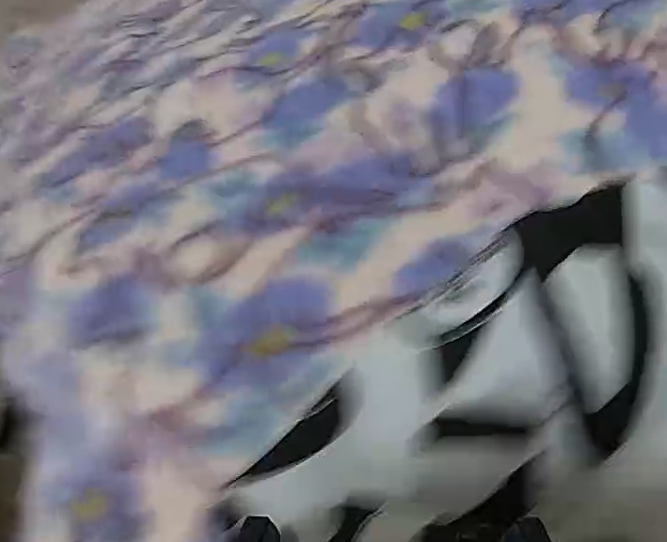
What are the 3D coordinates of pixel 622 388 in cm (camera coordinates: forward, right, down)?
(14.2, 7.9, 3.0)

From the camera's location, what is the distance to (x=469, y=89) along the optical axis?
0.760ft

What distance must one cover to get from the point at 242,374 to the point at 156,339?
44mm

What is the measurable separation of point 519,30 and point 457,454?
202 mm

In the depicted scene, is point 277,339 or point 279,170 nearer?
point 277,339

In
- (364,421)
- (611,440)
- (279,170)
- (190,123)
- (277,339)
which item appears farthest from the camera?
(190,123)

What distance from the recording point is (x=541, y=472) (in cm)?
13.6

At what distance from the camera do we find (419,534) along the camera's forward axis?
134 mm

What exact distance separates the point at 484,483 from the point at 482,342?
4.1 centimetres

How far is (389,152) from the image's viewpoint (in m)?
0.223

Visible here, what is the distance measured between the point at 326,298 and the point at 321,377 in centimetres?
2.9

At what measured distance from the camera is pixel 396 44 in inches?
10.66

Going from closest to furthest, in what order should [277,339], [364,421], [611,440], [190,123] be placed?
[611,440] < [364,421] < [277,339] < [190,123]

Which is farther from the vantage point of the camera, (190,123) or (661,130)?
(190,123)

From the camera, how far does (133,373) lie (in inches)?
8.04

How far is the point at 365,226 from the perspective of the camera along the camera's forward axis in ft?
0.675

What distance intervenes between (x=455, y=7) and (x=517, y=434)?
229 millimetres

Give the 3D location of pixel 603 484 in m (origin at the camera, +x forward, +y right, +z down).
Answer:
(0.129, 0.069, 0.052)

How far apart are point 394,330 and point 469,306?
24 mm

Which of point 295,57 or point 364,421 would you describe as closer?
point 364,421

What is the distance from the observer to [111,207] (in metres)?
0.269

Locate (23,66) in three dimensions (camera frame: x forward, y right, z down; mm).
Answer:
(542, -334, -237)

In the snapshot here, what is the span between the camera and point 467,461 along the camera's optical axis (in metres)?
0.144
